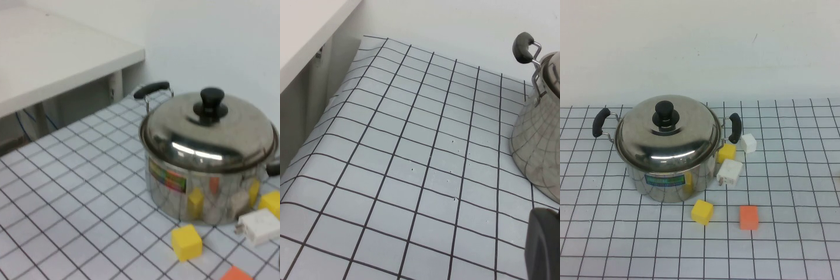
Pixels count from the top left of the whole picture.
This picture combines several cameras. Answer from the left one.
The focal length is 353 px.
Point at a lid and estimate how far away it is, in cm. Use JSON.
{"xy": [215, 133], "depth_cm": 50.1}
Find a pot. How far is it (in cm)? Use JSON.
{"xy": [178, 178], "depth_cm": 50.5}
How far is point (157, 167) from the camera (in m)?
0.52
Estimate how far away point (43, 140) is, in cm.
71.0
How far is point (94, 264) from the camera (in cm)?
50.4
